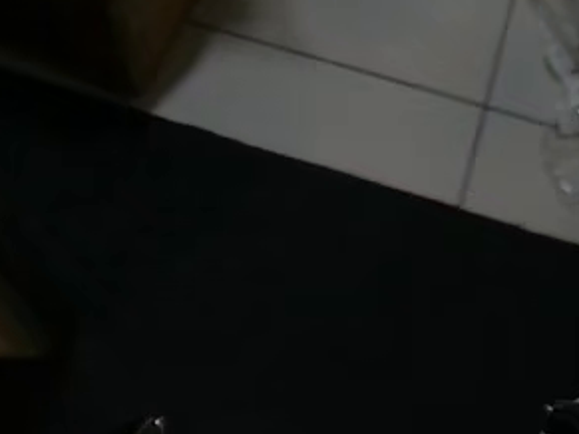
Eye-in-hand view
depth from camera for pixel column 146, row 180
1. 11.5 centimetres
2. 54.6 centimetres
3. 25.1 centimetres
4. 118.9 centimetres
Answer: 2.
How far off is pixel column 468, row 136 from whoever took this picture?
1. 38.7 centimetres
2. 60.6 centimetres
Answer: 2.
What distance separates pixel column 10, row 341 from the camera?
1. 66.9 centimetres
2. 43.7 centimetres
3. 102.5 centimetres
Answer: 2.
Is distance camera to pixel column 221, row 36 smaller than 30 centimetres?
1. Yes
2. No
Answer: 2.
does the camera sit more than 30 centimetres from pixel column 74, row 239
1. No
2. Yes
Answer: 2.
